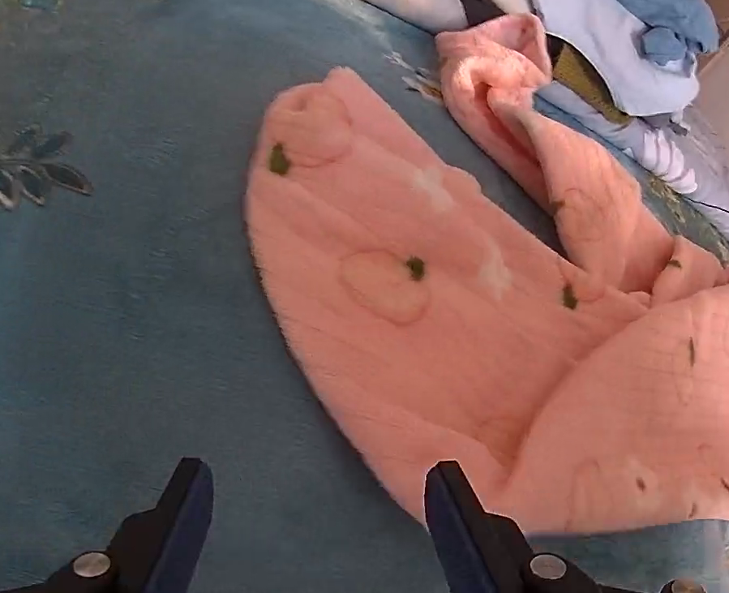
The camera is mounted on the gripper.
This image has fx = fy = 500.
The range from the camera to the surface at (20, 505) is 119 mm.
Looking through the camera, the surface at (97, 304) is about 171 mm away.
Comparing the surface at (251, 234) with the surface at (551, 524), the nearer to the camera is the surface at (551, 524).
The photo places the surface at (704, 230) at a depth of 602 mm.
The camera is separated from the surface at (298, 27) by 375 mm.
